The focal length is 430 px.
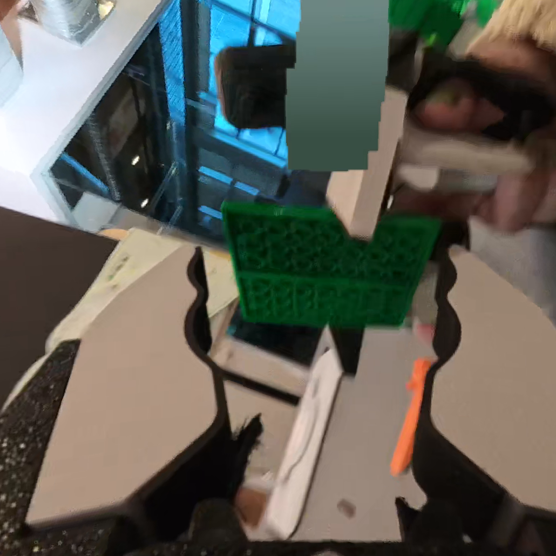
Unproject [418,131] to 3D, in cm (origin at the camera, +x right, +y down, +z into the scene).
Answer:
(4.5, -4.6, 13.3)

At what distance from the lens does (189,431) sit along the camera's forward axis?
0.238 ft

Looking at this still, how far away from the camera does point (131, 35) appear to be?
335.4 cm

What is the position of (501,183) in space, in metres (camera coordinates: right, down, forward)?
(0.095, -0.040, 0.173)

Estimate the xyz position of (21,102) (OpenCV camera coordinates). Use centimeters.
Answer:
(-163.1, -114.2, 302.0)

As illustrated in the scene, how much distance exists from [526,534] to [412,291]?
0.095 metres

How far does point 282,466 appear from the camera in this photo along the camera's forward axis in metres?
0.583

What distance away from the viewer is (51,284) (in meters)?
0.606

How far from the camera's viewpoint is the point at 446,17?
603mm

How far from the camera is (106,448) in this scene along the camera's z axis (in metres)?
0.071

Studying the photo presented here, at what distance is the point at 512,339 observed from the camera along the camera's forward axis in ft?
0.280

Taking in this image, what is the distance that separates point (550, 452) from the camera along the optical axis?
6.4 cm

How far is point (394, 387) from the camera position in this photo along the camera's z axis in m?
0.331
